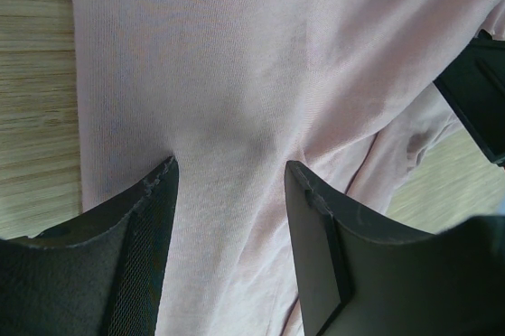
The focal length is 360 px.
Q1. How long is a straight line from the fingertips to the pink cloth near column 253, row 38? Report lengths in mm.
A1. 53

